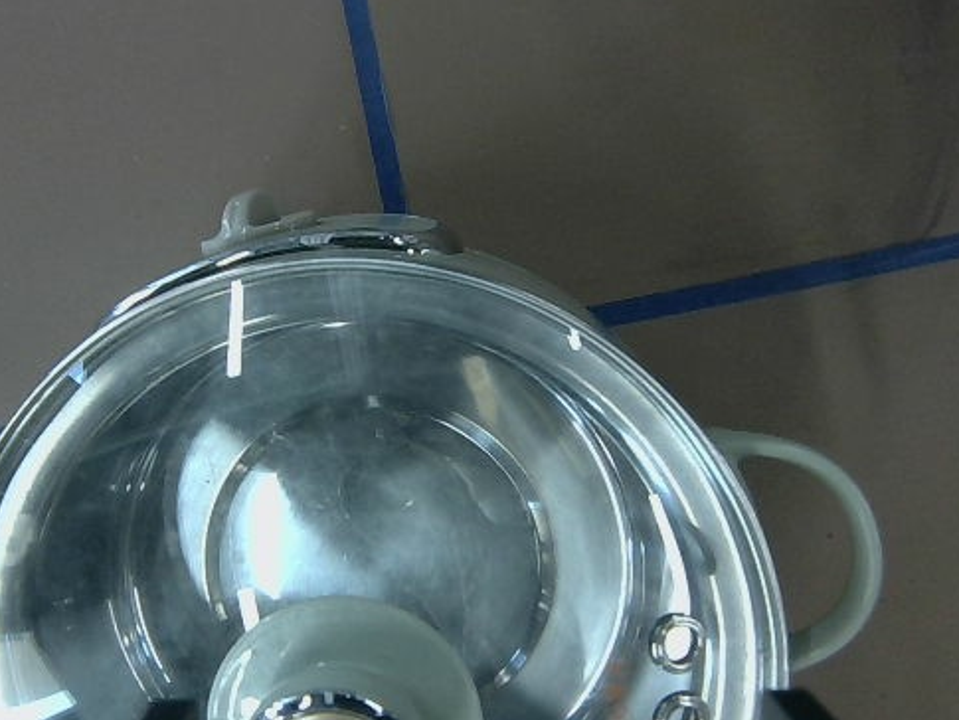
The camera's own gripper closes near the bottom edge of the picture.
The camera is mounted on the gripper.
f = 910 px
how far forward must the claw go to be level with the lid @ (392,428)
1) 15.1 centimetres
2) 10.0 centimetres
1

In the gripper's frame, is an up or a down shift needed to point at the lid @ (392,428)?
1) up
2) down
1

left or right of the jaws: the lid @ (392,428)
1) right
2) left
2

